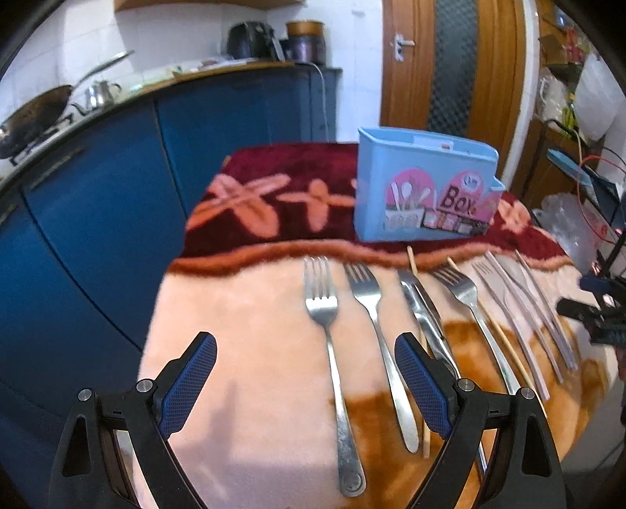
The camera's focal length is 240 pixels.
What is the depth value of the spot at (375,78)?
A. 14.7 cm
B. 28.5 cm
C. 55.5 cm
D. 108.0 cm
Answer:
D
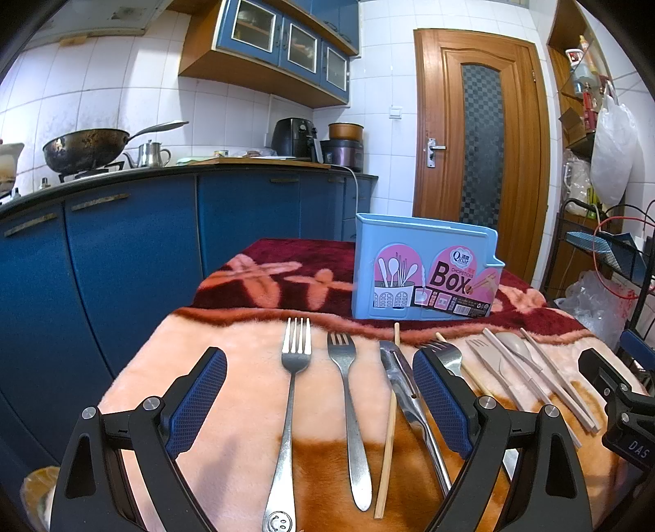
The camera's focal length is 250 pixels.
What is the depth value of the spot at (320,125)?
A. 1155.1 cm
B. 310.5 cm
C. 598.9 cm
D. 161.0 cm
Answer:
D
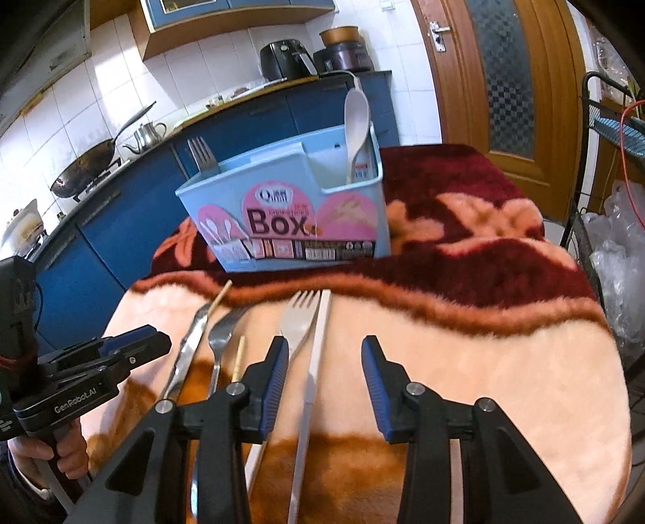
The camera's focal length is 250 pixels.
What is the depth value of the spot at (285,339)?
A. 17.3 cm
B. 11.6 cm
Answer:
B
